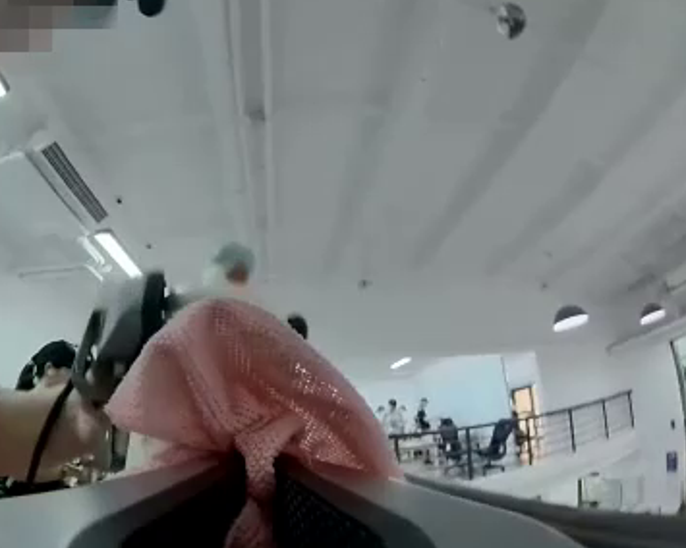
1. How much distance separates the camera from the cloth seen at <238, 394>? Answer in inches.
3.8 inches
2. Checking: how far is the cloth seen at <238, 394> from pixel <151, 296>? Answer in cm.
5.8 centimetres
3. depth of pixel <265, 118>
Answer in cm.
220.2 centimetres
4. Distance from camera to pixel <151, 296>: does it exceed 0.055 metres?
yes
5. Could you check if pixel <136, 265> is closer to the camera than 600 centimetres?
yes
